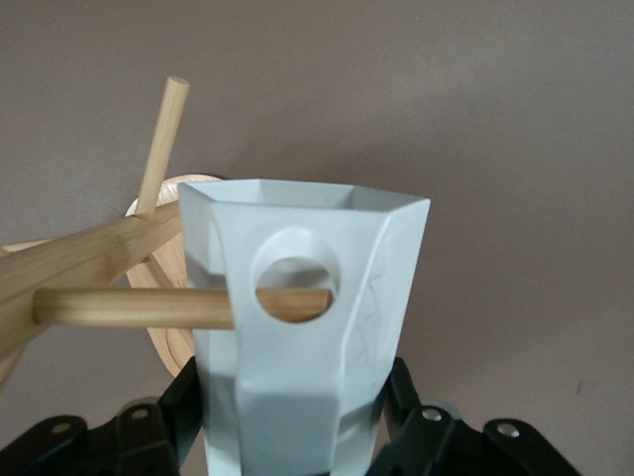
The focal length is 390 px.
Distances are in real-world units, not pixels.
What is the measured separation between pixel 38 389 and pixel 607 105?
2.094 feet

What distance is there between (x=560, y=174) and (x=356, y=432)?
40.1 cm

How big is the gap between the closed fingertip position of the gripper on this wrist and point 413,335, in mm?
275

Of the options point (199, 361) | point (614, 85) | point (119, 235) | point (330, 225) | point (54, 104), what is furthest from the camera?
point (614, 85)

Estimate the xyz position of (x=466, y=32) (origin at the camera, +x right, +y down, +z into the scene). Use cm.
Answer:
(14.1, -20.3, 36.8)

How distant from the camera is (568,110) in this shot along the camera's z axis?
1.314 feet

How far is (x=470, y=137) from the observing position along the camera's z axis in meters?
0.386

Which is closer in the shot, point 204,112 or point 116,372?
point 204,112

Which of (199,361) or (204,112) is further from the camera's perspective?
(204,112)

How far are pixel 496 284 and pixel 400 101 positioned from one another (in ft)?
0.727

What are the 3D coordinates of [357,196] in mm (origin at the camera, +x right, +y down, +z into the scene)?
(16, -20, 167)

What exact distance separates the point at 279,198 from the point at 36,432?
0.120 m

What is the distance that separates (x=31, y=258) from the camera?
4.00 inches

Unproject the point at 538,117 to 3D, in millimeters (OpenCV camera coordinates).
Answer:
(227, -130, 396)

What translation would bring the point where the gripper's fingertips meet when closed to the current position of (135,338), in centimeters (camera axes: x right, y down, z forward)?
(-16.4, 2.9, 19.7)

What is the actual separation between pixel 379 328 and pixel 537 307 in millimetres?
396

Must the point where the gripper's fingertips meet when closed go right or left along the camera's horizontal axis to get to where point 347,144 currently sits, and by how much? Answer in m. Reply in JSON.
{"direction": "right", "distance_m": 0.036}

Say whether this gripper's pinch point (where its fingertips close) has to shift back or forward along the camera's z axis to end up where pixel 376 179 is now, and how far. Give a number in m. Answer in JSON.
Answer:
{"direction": "forward", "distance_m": 0.213}

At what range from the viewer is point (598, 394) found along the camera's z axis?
472mm

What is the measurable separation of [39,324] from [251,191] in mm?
96

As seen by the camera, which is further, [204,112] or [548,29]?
[548,29]

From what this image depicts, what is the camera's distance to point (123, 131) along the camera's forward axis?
1.079 feet

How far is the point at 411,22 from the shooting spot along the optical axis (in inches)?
14.06

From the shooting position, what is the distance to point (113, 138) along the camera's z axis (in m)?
0.328

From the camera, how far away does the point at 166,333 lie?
354 millimetres

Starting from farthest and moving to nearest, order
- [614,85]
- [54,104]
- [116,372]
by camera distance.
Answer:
[614,85] > [116,372] > [54,104]

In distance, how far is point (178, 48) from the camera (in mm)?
326
